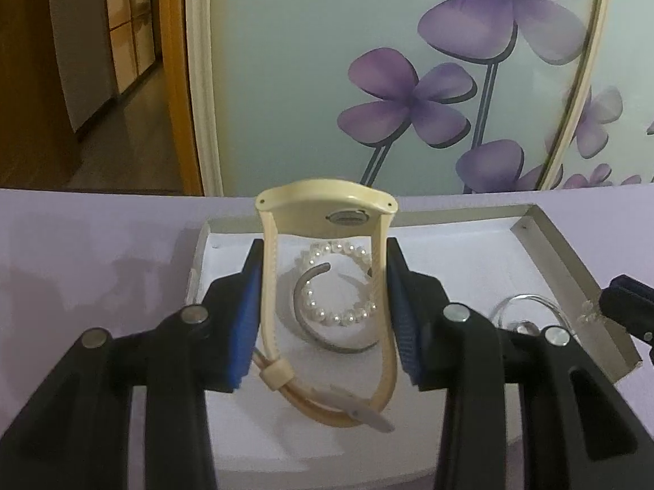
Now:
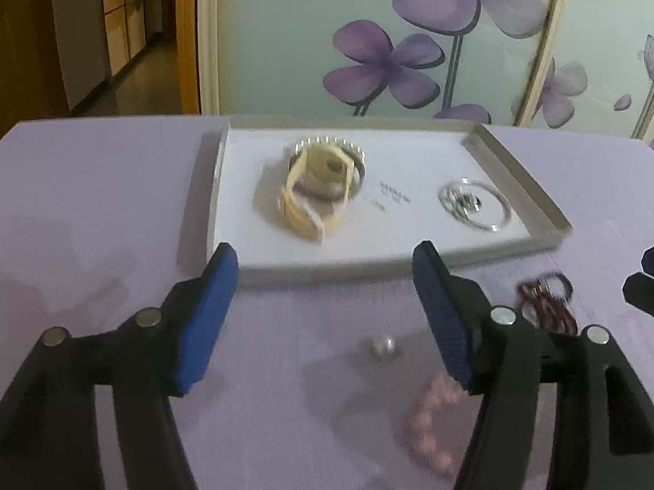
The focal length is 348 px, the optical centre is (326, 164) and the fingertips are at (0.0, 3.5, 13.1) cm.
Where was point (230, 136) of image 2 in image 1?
[210, 240]
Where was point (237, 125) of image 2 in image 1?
[218, 227]
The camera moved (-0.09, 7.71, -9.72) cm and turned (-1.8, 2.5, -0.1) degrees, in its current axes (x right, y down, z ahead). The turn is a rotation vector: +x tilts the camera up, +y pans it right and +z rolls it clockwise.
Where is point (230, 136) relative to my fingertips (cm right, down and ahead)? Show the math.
In image 1: (210, 240)
Lens distortion: small
With the camera's turn undone = (210, 240) rotated by (1.8, -2.5, 0.1) degrees = (194, 229)
Disparity in y = 229 - 136 = 93 px
Pixels from centre = 229 - 164 = 65 px
Depth = (focal length · move down - pixels from centre · move ahead) / disparity = (348 · 7.71 - 65 · (-9.72)) / 93 = (2683.08 - (-631.8)) / 93 = 3314.88 / 93 = 35.6 cm
Right of the camera ≈ -10.1 cm
Down from the camera ≈ -3.0 cm
Offset = (right, down, depth) - fingertips = (-10.1, -3.0, 35.6) - (0.0, 3.5, 13.1) = (-10.1, -6.5, 22.5) cm
Between the fingers? no
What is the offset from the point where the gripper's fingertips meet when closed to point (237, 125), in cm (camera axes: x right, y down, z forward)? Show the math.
In image 1: (218, 227)
Lens distortion: small
With the camera's turn undone = (218, 227) rotated by (1.8, -2.5, 0.1) degrees = (202, 216)
Disparity in y = 216 - 125 = 91 px
Pixels from centre = 216 - 164 = 52 px
Depth = (focal length · move down - pixels from centre · move ahead) / disparity = (348 · 7.71 - 52 · (-9.72)) / 91 = (2683.08 - (-505.44)) / 91 = 3188.52 / 91 = 35.0 cm
Right of the camera ≈ -9.1 cm
Down from the camera ≈ -4.1 cm
Offset = (right, down, depth) - fingertips = (-9.1, -4.1, 35.0) - (0.0, 3.5, 13.1) = (-9.1, -7.6, 21.9) cm
Between the fingers? no
